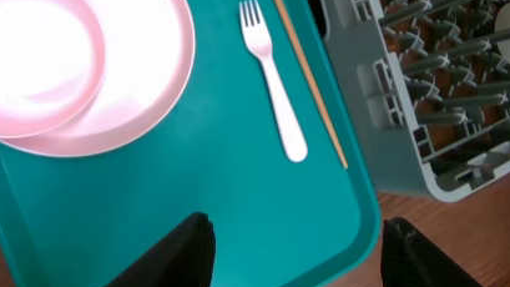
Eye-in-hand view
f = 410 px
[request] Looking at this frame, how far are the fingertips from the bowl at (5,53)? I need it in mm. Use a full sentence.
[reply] Measured at the fingertips, my distance to the bowl at (5,53) is 319 millimetres.
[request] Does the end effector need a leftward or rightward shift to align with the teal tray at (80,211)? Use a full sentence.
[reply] In the photo, the teal tray at (80,211) is found to the left of the gripper.
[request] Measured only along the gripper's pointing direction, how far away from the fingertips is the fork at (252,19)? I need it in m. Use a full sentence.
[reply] In the pointing direction, the distance still to close between the jaws and the fork at (252,19) is 0.31 metres.
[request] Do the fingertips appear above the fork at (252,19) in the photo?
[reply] No.
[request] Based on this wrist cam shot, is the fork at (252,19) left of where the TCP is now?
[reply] yes
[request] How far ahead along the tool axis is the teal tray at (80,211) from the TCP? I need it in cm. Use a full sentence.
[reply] To be level with the teal tray at (80,211), the gripper must still advance 18 centimetres.
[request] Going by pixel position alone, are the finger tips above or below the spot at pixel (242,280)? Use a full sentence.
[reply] The finger tips appear above the spot at pixel (242,280) in the photo.
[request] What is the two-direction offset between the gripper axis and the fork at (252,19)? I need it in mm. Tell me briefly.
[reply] It's 44 millimetres left and 38 millimetres down.
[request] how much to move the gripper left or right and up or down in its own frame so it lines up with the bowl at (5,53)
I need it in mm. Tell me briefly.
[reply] Move 227 millimetres left and 39 millimetres down.
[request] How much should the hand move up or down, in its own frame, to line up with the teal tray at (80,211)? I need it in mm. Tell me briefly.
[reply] Move 161 millimetres down.
